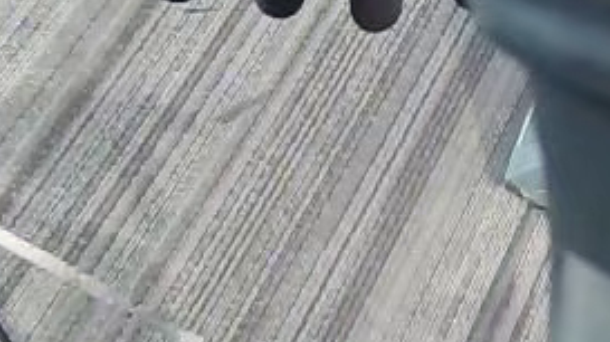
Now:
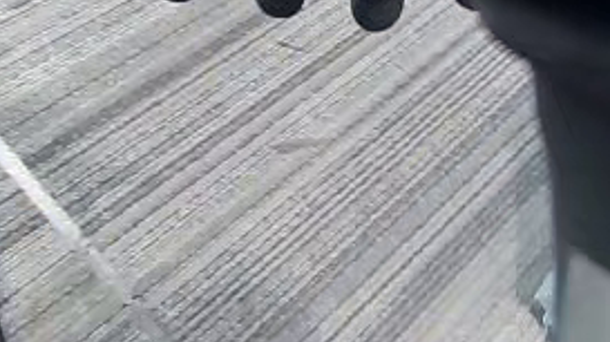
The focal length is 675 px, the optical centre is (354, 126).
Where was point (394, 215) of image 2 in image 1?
[353, 143]
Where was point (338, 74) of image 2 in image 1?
[255, 23]
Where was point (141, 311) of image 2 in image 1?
[147, 314]
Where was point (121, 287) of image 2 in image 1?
[121, 299]
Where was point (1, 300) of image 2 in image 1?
out of view
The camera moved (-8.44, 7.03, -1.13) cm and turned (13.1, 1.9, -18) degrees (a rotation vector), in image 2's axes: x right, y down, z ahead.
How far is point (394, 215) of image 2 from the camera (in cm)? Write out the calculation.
Match in image 1: (353, 143)
Lens distortion: small
Corrected for the turn = (353, 143) rotated by (-13.1, -1.9, 18) degrees = (300, 294)
Shift in x = 300 − 394 = -94 px
Pixels from centre = 300 − 354 = -54 px
Depth = (focal length × move right − pixels from centre × move ahead) ÷ shift = (675 × (-8.44) − (-54) × (-1.13)) ÷ (-94) = (-5697 − 61.02) ÷ (-94) = -5758.02 ÷ (-94) = 61.3 cm
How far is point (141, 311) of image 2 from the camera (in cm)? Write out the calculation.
Match in image 1: (147, 314)
Lens distortion: small
Corrected for the turn = (147, 314) rotated by (-13.1, -1.9, 18) degrees = (25, 408)
Shift in x = 25 − 141 = -116 px
Pixels from centre = 25 − 354 = -329 px
Depth = (focal length × move right − pixels from centre × move ahead) ÷ shift = (675 × (-8.44) − (-329) × (-1.13)) ÷ (-116) = (-5697 − 371.77) ÷ (-116) = -6068.77 ÷ (-116) = 52.3 cm
